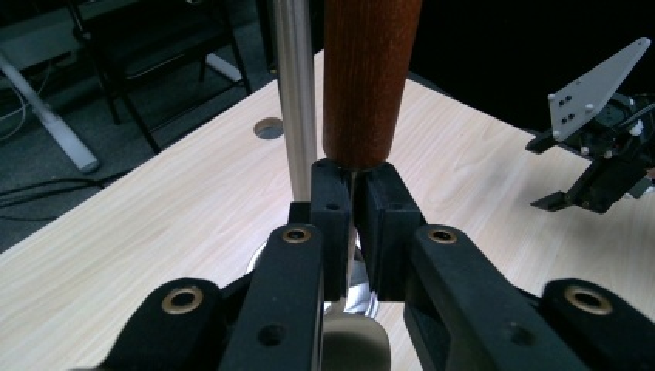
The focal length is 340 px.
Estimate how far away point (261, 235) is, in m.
0.40
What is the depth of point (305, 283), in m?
0.06
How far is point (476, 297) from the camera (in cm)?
5.8
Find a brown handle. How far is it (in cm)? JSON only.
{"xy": [369, 25], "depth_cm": 7.1}
